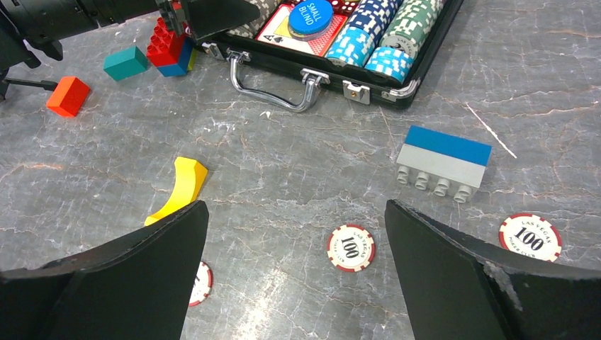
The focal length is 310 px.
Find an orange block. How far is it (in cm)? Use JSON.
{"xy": [69, 95], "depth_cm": 41.5}
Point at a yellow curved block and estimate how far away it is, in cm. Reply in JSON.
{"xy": [191, 171], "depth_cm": 31.1}
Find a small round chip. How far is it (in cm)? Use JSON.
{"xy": [529, 235], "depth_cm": 23.2}
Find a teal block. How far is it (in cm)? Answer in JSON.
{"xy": [126, 63], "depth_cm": 41.4}
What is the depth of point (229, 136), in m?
0.345
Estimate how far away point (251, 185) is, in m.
0.311
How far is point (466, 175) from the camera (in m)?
0.233
